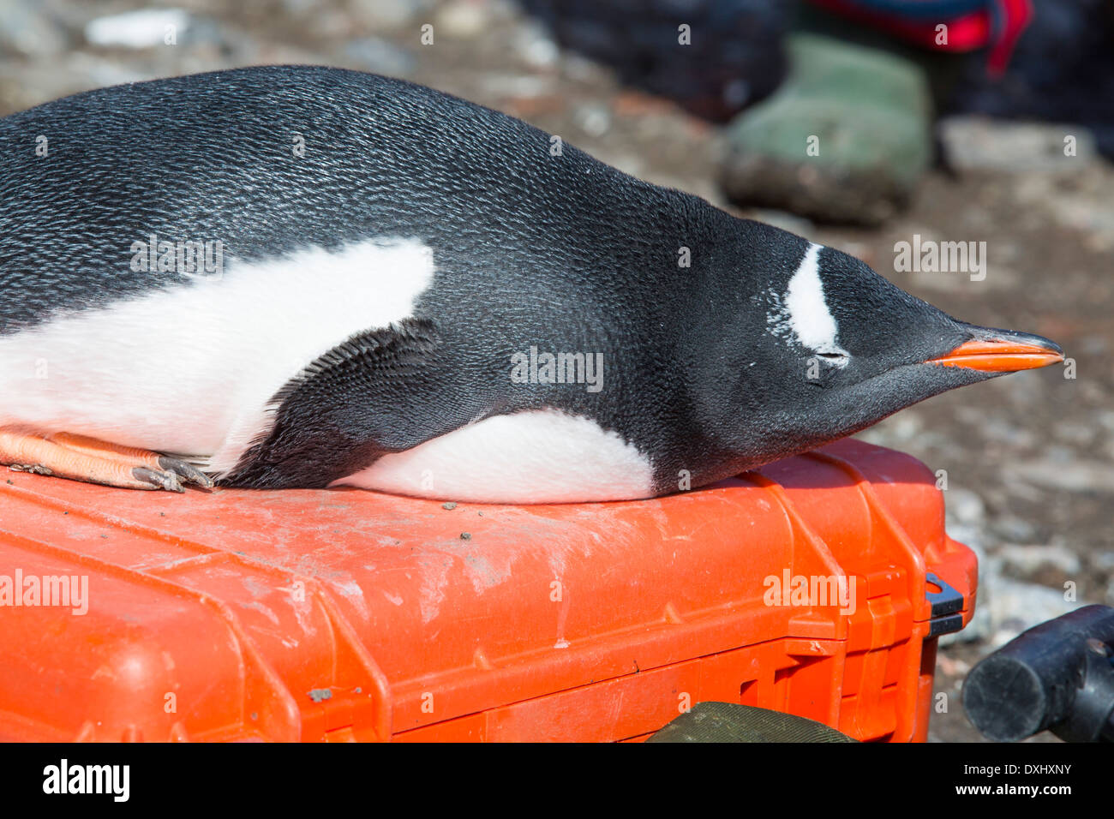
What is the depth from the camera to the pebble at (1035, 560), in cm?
285.9
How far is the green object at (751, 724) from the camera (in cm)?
155.9
